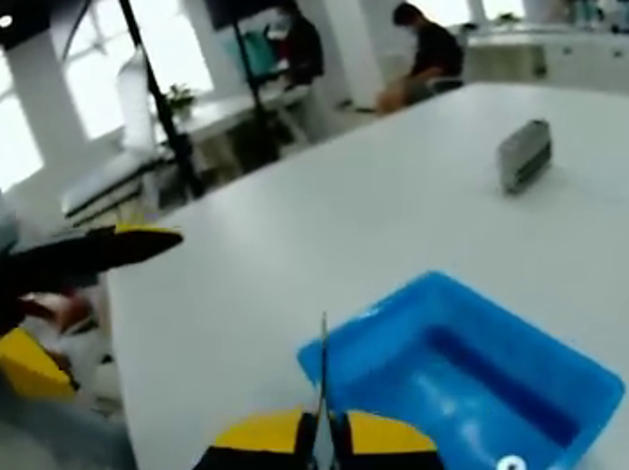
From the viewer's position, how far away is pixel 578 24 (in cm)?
335.8

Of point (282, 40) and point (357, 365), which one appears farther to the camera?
point (282, 40)

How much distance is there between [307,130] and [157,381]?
2213 mm

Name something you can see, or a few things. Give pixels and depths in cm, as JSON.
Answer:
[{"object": "blue container", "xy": [378, 330], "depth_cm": 26.0}]

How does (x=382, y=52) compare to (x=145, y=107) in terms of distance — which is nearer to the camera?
(x=145, y=107)

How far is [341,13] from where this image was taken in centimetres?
339.7

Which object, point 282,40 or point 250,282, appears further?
point 282,40

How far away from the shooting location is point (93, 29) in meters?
3.070

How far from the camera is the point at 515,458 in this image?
0.169 meters

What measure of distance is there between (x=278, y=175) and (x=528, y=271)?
1.805 feet

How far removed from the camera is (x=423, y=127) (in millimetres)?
795

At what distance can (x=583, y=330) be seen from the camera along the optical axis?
23.2cm

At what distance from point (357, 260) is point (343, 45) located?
12.701 feet

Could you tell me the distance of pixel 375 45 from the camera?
10.924 feet

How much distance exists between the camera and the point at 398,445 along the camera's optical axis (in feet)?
0.259

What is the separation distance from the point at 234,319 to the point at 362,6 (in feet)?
11.878

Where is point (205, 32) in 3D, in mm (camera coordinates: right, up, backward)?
(-1231, 2264, -3682)

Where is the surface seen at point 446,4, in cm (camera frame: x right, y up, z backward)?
(188.9, 331.3, -445.3)
